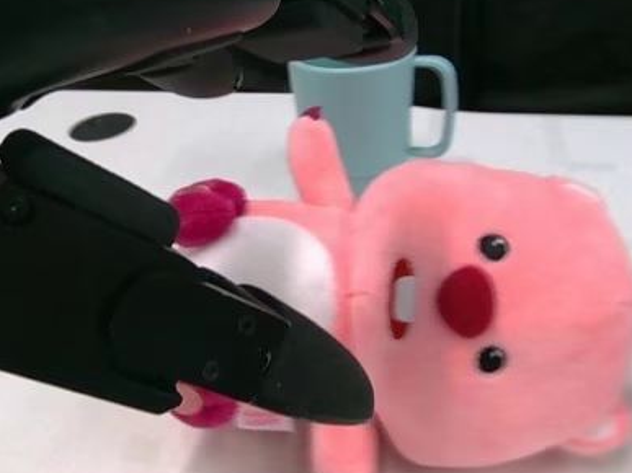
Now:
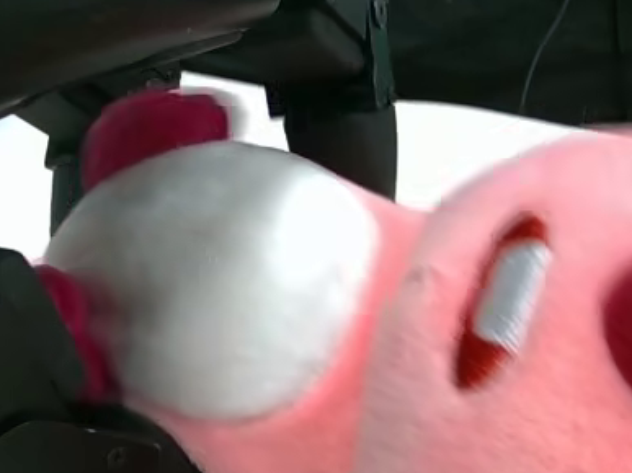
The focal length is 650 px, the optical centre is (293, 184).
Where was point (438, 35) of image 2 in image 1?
out of view
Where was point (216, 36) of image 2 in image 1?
on the gripper
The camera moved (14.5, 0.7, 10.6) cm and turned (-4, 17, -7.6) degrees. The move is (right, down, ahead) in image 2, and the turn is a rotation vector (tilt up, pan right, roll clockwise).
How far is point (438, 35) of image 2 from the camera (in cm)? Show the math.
Same point in image 1: out of view, so can't triangulate
Depth ~ 71.9 cm
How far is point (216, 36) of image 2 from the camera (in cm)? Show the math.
Same point in image 1: it moves with the camera, so can't triangulate
Depth ~ 8.6 cm
